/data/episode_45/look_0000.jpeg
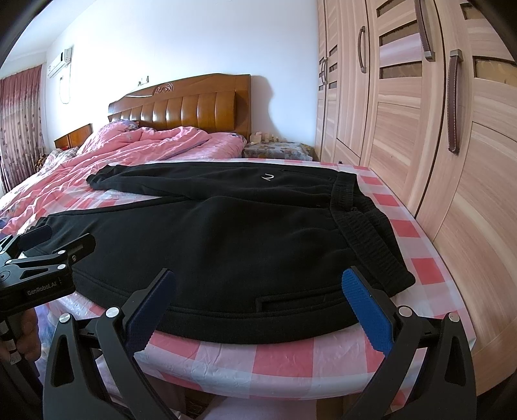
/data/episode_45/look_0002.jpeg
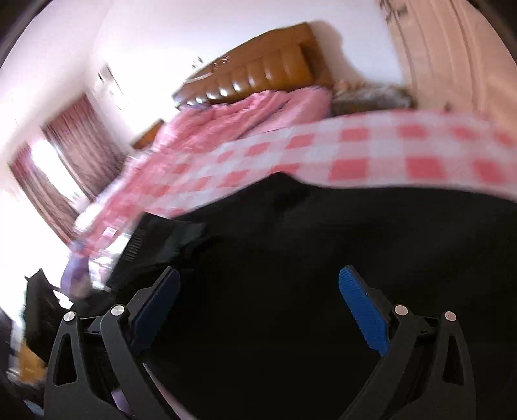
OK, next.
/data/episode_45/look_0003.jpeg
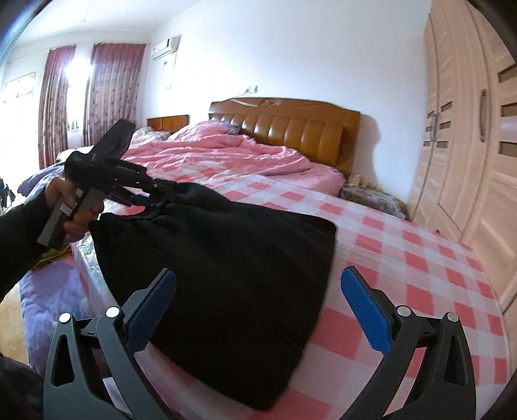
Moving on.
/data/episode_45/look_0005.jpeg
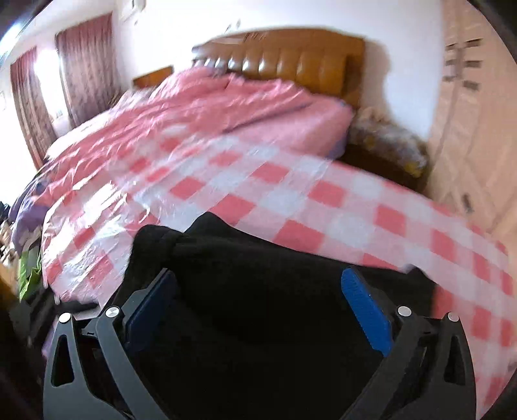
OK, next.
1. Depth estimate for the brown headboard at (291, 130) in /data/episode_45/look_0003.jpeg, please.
The estimated depth of the brown headboard at (291, 130) in /data/episode_45/look_0003.jpeg from the camera is 1717 millimetres.
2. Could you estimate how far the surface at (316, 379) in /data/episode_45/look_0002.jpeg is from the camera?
The distance from the camera to the surface at (316, 379) in /data/episode_45/look_0002.jpeg is 84 millimetres.
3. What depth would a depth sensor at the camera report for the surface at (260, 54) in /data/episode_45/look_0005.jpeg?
Relative to the camera, the surface at (260, 54) in /data/episode_45/look_0005.jpeg sits at a depth of 1268 millimetres.
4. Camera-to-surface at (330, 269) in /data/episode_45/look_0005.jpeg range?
Measured from the camera, the surface at (330, 269) in /data/episode_45/look_0005.jpeg is 161 millimetres away.
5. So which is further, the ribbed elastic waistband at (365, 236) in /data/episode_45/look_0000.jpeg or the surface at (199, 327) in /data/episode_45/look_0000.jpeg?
Comparing the surface at (199, 327) in /data/episode_45/look_0000.jpeg and the ribbed elastic waistband at (365, 236) in /data/episode_45/look_0000.jpeg, the more distant object is the ribbed elastic waistband at (365, 236) in /data/episode_45/look_0000.jpeg.
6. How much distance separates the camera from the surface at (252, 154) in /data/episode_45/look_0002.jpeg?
The surface at (252, 154) in /data/episode_45/look_0002.jpeg is at a depth of 368 millimetres.
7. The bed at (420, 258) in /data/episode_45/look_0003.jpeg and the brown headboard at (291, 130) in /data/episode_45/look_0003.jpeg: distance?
The distance from the bed at (420, 258) in /data/episode_45/look_0003.jpeg to the brown headboard at (291, 130) in /data/episode_45/look_0003.jpeg is 1665 millimetres.
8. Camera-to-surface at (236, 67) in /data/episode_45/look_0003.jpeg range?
The depth of the surface at (236, 67) in /data/episode_45/look_0003.jpeg is 1966 millimetres.
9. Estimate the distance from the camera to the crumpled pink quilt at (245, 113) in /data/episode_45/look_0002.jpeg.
The distance between the lens and the crumpled pink quilt at (245, 113) in /data/episode_45/look_0002.jpeg is 1025 millimetres.
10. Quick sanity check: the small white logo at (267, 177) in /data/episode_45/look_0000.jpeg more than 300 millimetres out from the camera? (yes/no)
Yes.
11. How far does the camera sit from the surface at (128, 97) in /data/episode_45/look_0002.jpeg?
Along the camera's viewing axis, the surface at (128, 97) in /data/episode_45/look_0002.jpeg is 2337 millimetres out.
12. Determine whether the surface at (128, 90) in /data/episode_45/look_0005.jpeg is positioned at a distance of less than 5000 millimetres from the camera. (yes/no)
Yes.
